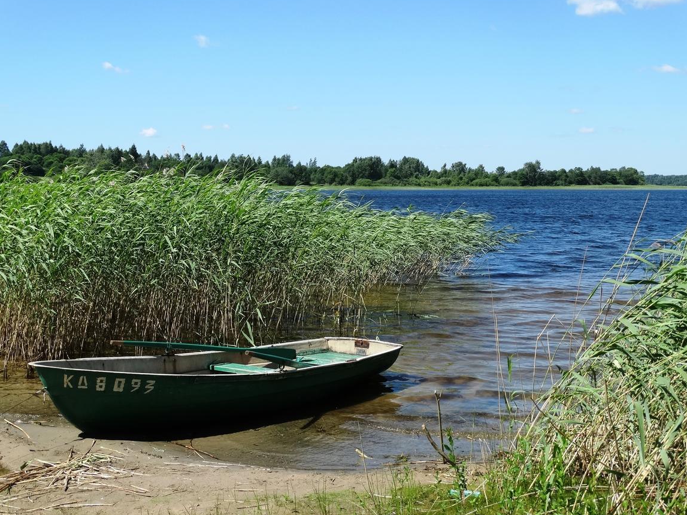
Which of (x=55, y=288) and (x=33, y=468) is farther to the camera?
(x=55, y=288)

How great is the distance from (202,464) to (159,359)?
78.3 inches

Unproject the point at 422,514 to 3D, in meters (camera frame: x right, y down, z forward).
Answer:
(0.56, 1.81, 4.59)

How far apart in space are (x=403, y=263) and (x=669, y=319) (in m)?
13.2

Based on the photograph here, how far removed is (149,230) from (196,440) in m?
3.55

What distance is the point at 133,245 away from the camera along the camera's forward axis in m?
9.44

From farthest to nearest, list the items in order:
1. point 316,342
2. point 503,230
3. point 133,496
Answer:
point 503,230 → point 316,342 → point 133,496

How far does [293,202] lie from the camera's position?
12.0 metres

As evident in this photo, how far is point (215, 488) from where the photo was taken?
5.57 m

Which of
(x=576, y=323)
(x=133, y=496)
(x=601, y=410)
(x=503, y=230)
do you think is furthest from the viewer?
(x=503, y=230)

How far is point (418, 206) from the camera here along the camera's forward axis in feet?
201

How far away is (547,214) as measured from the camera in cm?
5804

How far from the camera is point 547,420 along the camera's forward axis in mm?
4831

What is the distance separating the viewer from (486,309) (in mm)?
16312

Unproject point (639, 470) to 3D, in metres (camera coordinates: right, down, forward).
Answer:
(1.80, 1.30, 3.98)

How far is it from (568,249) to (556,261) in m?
4.86

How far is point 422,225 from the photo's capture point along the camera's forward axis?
1838 cm

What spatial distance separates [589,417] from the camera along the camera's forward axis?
4.63 meters

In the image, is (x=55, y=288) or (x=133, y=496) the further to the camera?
(x=55, y=288)

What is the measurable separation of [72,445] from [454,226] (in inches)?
590

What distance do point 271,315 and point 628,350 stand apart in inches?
323

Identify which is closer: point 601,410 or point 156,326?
point 601,410

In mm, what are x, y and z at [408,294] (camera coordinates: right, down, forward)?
(1780, 1021, 17834)
